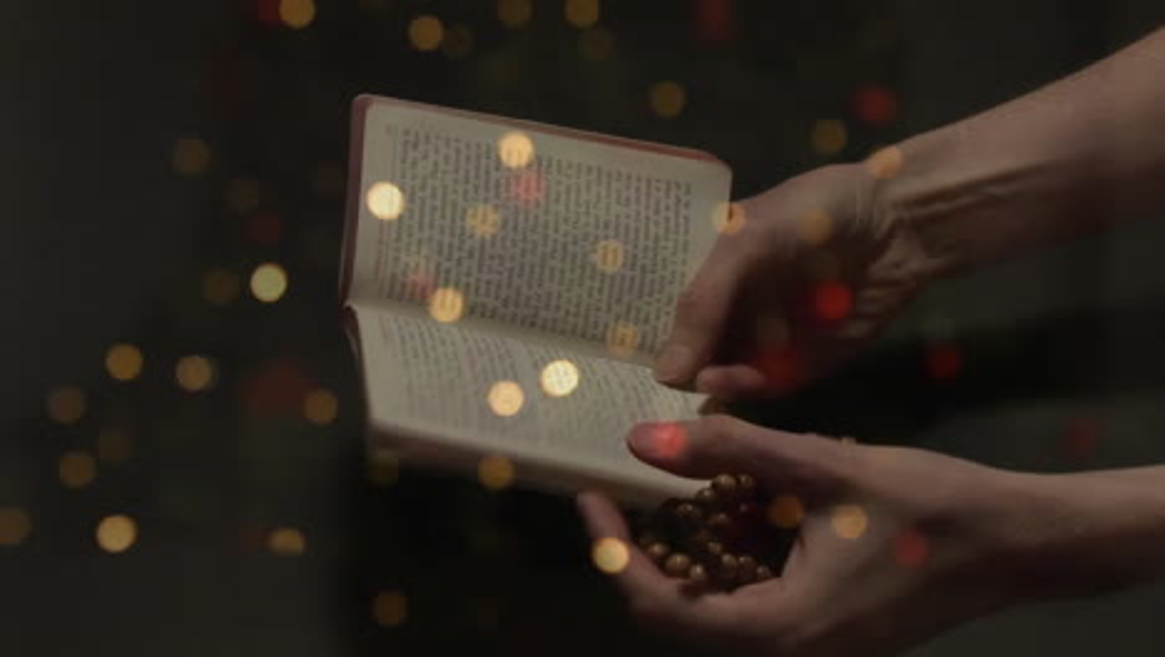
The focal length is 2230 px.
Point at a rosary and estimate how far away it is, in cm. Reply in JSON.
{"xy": [715, 536], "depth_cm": 74.0}
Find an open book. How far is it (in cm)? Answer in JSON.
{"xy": [521, 287], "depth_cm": 81.1}
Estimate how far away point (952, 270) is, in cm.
88.1
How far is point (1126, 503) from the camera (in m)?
0.73
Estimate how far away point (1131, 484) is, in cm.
74.1
